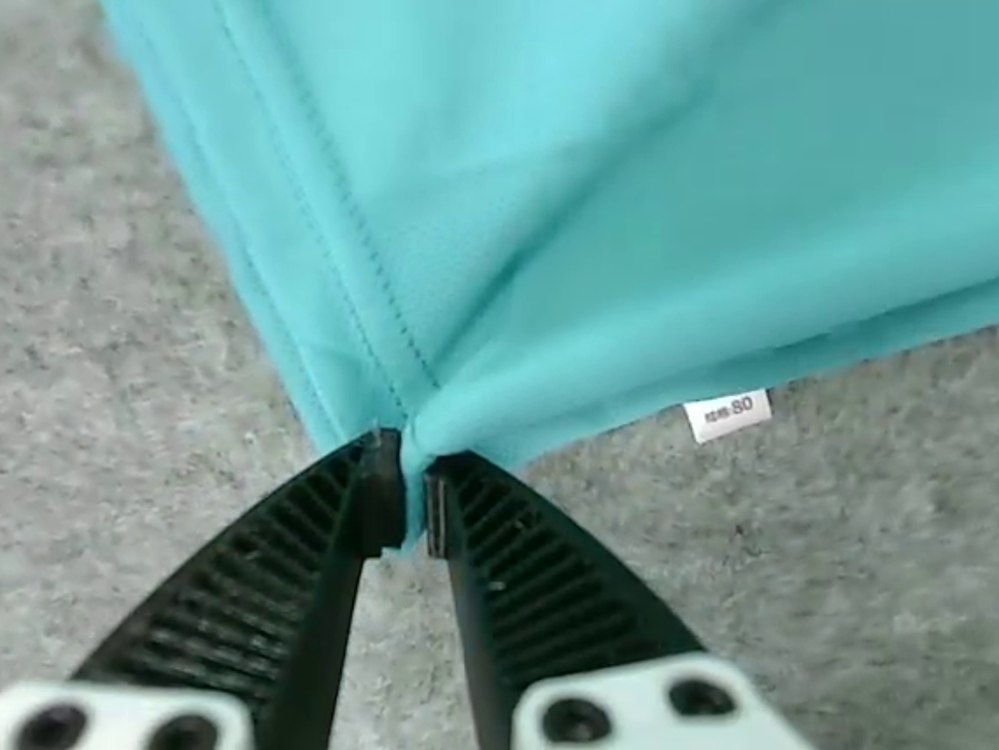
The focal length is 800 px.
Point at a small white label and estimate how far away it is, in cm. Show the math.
Pixel: (726, 414)
Edges: (689, 424), (770, 408)
Apparent size = sqrt((770 - 689)**2 + (424 - 408)**2) = 83 px
Actual size ~ 1.4 cm
Distance = focal length * actual size / apparent size = 800 * 1.4 / 83 = 13.5 cm
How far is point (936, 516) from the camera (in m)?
0.148
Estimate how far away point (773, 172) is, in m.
0.120
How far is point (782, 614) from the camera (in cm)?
15.7
